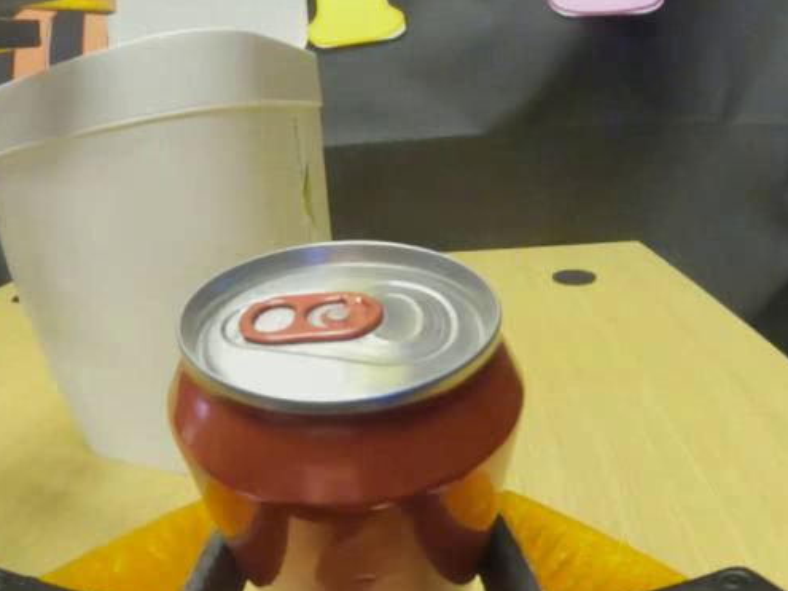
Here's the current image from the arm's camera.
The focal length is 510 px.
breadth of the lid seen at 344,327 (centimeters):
5.5
